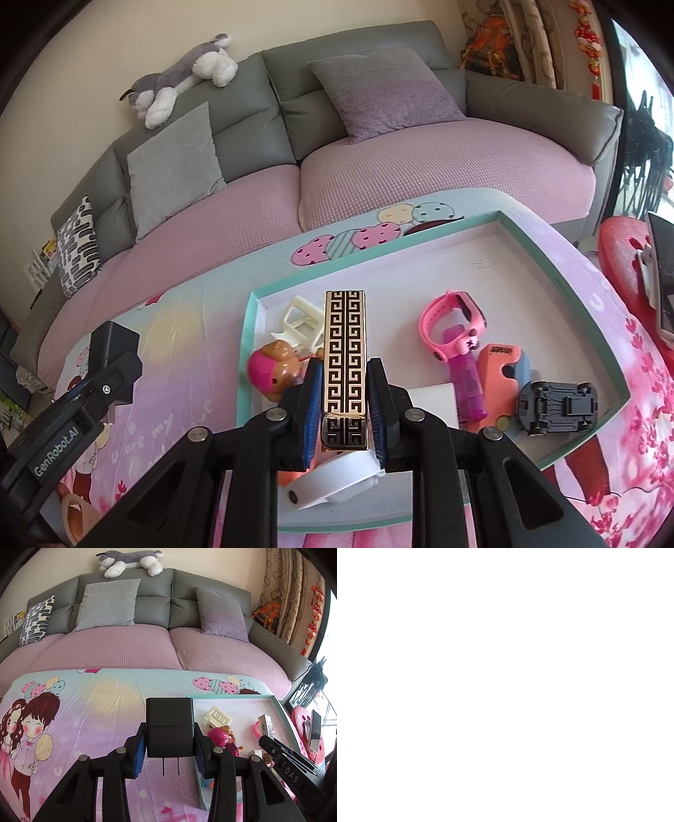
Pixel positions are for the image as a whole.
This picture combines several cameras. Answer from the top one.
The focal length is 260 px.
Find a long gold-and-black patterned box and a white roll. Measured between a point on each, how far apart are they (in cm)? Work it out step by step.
Long gold-and-black patterned box: at (344, 358), depth ~ 11.5 cm
White roll: at (337, 484), depth ~ 11.7 cm
Gap across the image ~ 7.6 cm
Depth gap = 11.7 - 11.5 = 0.2 cm
Total distance = sqrt(gap across the image**2 + depth gap**2) = sqrt(7.6**2 + 0.2**2) = 7.6 cm
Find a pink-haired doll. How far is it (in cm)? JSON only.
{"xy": [269, 373], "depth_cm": 16.9}
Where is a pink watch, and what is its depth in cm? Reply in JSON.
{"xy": [453, 322], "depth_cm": 20.6}
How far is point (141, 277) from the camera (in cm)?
50.5
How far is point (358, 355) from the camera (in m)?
0.115
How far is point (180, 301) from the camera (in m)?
0.360
